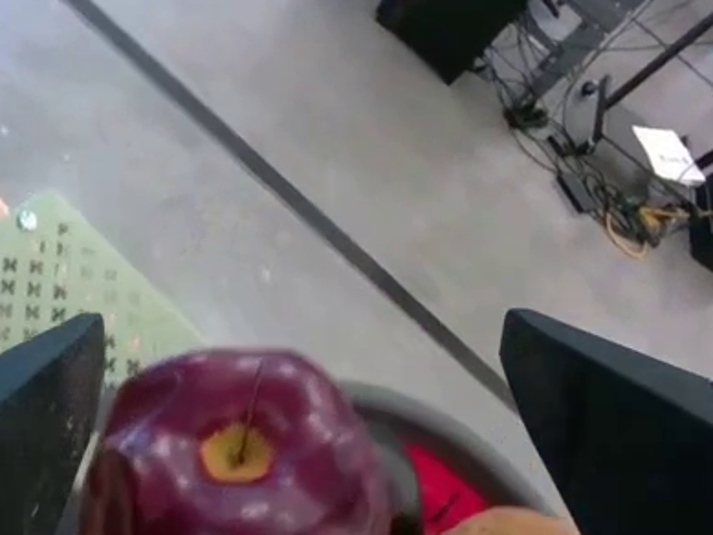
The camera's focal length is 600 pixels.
the spot at [633, 195] depth estimate - 2.89 m
the spot at [569, 268] depth estimate - 2.40 m
the spot at [387, 244] depth estimate - 1.94 m
the spot at [462, 21] depth estimate - 2.49 m
the spot at [33, 136] depth estimate - 1.42 m
